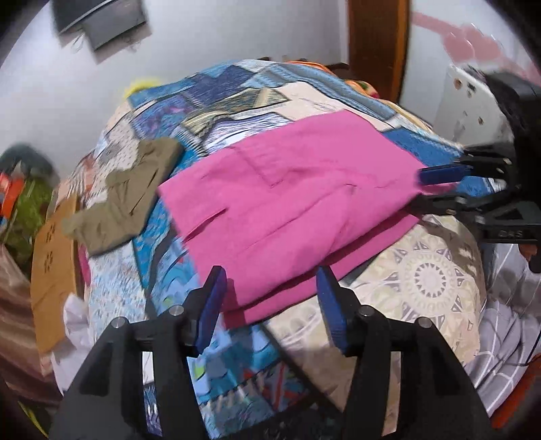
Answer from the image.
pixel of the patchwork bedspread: (237,98)
